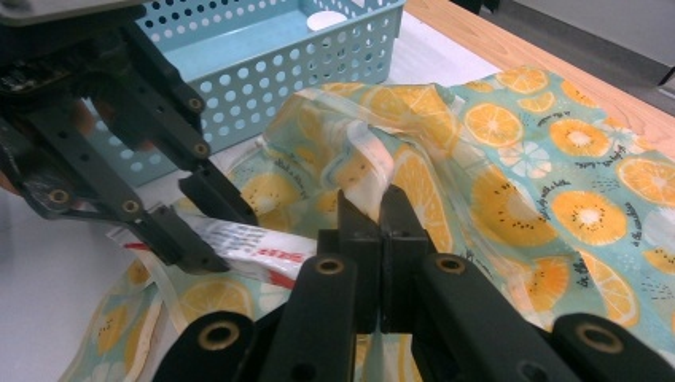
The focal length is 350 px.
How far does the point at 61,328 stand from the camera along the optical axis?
0.224m

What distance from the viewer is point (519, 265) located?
0.212 meters

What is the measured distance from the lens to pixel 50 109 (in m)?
0.125

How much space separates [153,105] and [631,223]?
31.1cm

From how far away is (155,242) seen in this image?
0.141 meters

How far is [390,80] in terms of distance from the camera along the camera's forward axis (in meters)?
0.362

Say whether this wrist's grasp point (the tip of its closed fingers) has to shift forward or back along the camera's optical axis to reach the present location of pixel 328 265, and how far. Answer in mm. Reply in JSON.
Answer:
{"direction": "back", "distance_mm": 39}

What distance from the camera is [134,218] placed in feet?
0.442

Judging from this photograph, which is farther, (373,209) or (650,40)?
(650,40)

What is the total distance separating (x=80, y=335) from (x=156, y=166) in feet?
0.430

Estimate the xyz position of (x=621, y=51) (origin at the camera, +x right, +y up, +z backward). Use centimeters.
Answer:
(109.7, 53.5, -132.2)

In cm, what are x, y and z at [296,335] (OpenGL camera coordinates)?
(-0.6, -2.2, -5.3)

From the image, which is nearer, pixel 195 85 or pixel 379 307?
pixel 379 307

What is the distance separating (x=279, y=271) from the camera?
126 mm

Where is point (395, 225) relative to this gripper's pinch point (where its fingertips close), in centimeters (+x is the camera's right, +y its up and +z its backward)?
(0.5, -0.2, 2.8)

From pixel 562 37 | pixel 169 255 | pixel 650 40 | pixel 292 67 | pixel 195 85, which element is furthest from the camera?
pixel 562 37

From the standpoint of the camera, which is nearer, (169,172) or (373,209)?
(373,209)

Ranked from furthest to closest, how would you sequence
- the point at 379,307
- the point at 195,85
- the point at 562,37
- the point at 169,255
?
the point at 562,37 → the point at 195,85 → the point at 169,255 → the point at 379,307

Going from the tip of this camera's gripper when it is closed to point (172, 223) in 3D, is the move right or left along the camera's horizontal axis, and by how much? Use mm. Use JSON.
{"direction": "left", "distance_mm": 76}

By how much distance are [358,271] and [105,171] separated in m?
0.108

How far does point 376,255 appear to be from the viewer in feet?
0.264

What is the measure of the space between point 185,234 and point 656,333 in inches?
10.56

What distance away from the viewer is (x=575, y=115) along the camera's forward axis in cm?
30.9

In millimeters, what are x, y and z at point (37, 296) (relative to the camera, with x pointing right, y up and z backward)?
(-207, -74, -238)

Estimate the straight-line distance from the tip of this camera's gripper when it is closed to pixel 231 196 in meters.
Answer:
0.080

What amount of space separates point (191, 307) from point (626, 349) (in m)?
0.219

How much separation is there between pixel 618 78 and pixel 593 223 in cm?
147.5
